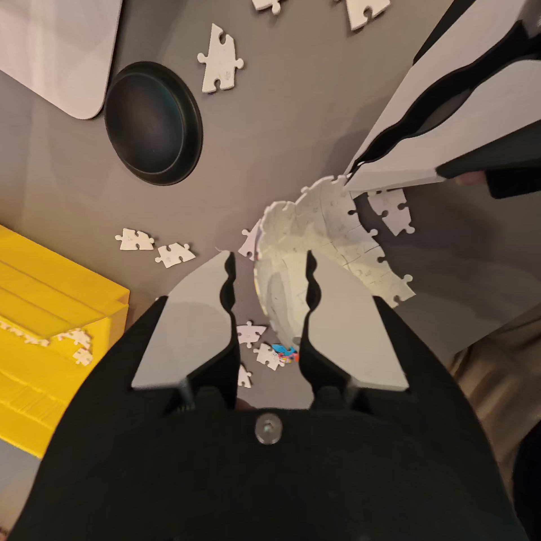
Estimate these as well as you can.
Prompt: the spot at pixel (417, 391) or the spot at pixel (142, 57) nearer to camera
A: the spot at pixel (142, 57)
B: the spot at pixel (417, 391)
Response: B

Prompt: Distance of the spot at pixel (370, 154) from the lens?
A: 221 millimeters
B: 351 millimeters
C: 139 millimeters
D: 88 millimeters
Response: C

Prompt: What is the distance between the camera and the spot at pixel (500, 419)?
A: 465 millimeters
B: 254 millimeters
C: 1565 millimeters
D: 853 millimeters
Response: B

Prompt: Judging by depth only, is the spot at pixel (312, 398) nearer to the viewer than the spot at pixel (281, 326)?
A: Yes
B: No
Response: B

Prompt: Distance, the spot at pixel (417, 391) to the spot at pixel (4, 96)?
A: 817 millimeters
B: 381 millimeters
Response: B

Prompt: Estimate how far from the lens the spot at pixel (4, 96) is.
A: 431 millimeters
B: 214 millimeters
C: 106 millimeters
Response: B

